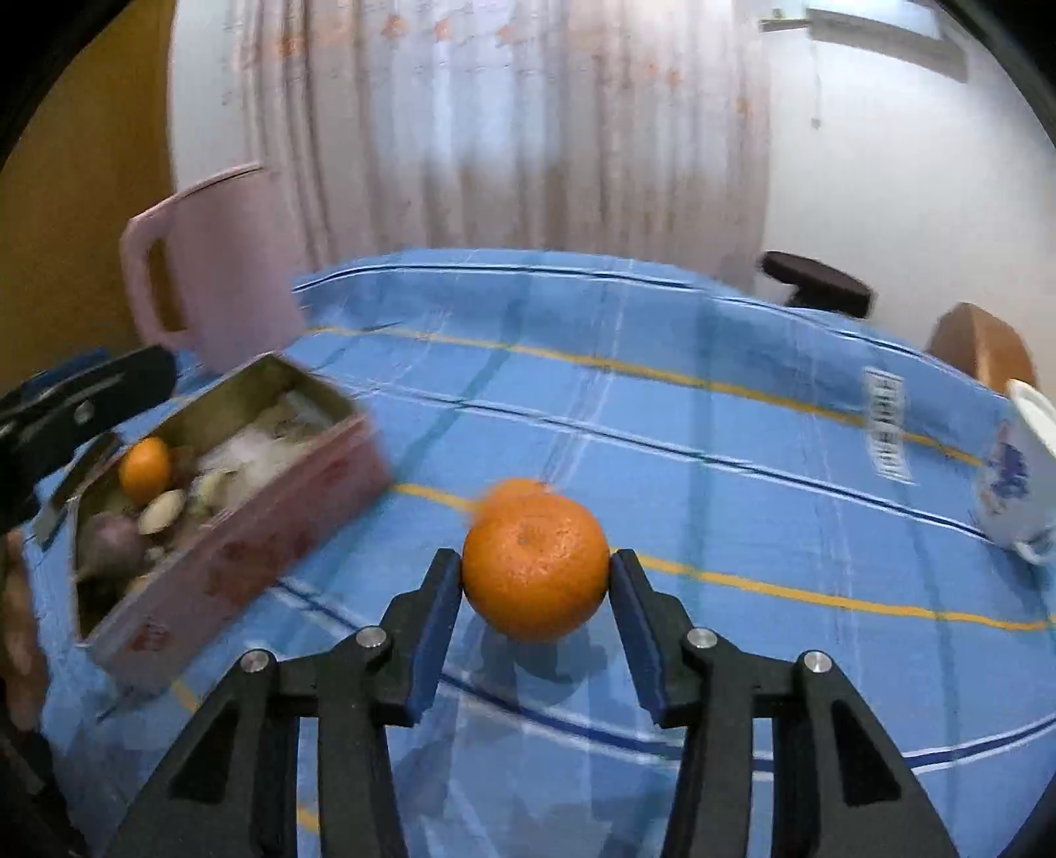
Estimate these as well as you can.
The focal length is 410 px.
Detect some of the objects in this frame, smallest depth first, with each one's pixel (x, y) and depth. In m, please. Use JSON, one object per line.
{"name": "pink plastic pitcher", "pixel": [226, 237], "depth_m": 0.263}
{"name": "dark round stool", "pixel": [819, 286], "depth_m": 1.340}

